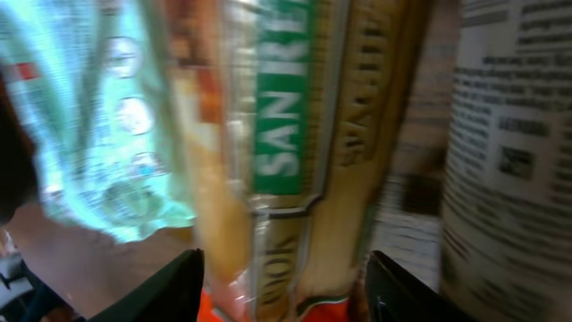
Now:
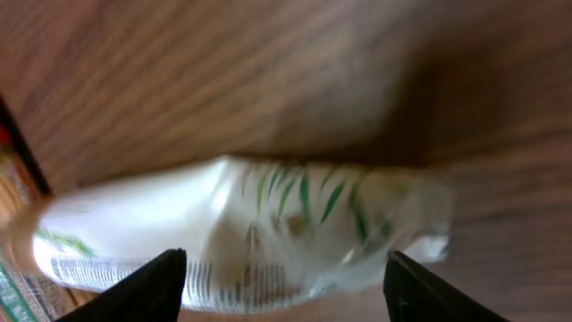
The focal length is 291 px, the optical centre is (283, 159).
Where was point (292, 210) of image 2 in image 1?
out of view
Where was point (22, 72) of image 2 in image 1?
out of view
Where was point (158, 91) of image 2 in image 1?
out of view
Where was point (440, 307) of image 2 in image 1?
on the gripper
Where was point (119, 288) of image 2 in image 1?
on the gripper
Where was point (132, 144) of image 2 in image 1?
out of view
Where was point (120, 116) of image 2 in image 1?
out of view
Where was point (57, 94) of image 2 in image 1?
out of view
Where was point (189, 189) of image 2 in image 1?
out of view
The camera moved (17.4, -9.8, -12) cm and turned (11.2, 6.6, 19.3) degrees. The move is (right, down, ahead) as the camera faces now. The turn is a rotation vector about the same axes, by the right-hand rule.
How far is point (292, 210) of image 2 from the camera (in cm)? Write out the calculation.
In image 1: out of view, so can't triangulate
Estimated depth ≈ 12.7 cm
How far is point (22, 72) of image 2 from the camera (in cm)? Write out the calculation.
In image 1: out of view, so can't triangulate
Estimated depth ≈ 17.0 cm
